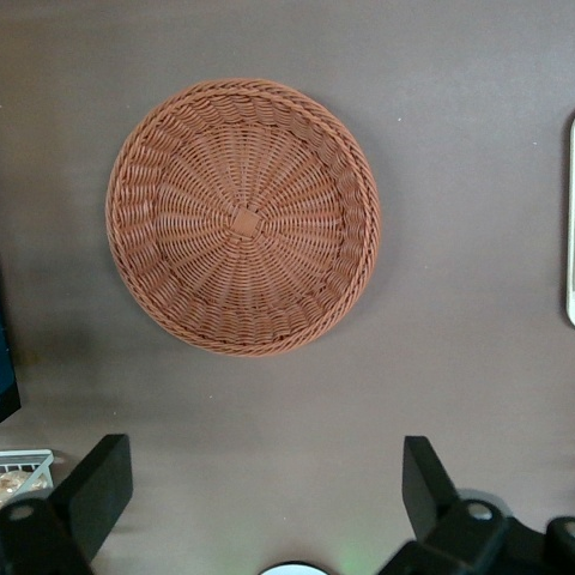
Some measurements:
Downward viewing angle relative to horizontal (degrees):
74
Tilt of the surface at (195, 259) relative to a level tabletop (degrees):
3
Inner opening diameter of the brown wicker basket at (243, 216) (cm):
27.5
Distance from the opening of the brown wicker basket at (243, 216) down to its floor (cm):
4.3
